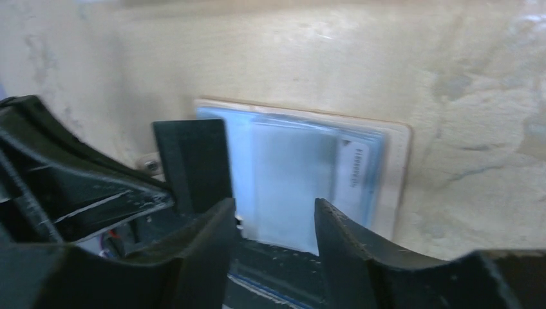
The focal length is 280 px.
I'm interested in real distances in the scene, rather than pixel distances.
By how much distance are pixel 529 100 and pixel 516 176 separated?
35mm

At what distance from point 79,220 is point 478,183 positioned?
25.9 cm

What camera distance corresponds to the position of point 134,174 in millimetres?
215

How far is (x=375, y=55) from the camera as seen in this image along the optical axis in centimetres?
14.3

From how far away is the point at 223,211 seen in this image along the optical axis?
117mm

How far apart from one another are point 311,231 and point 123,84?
23.0cm

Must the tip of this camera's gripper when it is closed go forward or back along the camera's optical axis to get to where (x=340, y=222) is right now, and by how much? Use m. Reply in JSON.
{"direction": "back", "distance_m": 0.045}

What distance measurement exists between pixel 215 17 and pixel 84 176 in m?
0.14

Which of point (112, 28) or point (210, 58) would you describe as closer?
point (210, 58)

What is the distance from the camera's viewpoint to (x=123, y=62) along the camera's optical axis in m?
0.26

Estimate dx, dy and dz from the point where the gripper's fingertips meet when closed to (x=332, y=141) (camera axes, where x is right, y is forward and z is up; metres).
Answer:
(0.034, 0.019, 0.036)

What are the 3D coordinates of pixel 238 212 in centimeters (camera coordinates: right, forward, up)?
(-3.3, 23.5, -4.6)

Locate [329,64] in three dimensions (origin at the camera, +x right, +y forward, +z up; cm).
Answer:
(2.9, 15.8, 5.3)

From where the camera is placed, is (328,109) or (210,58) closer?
(328,109)

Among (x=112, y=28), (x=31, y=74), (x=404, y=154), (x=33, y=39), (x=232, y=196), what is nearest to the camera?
(x=404, y=154)

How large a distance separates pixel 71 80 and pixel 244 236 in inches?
11.28

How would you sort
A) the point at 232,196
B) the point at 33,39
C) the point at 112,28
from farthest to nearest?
the point at 33,39 → the point at 112,28 → the point at 232,196

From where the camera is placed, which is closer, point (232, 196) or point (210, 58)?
point (210, 58)

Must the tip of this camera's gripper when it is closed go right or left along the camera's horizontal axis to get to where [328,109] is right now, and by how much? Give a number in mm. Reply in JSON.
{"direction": "right", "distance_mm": 32}

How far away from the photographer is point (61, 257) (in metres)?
0.03

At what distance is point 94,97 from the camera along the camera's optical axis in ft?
1.03

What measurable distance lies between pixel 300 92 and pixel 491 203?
0.387 ft

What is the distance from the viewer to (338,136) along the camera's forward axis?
0.539ft

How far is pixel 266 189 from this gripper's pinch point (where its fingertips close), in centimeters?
6.1

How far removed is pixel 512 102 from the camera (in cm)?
12.0

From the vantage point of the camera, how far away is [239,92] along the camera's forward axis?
19.9 centimetres

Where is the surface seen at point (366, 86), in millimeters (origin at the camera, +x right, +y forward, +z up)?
(48, 151, 39)
